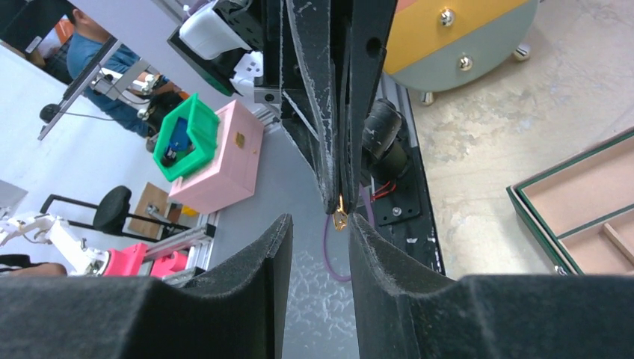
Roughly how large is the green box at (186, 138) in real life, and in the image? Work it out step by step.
Real span ≈ 17.4 cm
Edges: (156, 163), (216, 115)
Span in the image = √((216 − 156)² + (163 − 115)²) = 77 px
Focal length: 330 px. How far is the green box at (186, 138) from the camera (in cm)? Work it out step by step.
Depth = focal length × real span / span in the image = 330 × 17.4 / 77 = 74.6 cm
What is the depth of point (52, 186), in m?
2.317
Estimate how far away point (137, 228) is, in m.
2.554
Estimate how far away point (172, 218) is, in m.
2.909
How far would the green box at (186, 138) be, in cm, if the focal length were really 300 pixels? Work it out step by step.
Depth = focal length × real span / span in the image = 300 × 17.4 / 77 = 67.8 cm
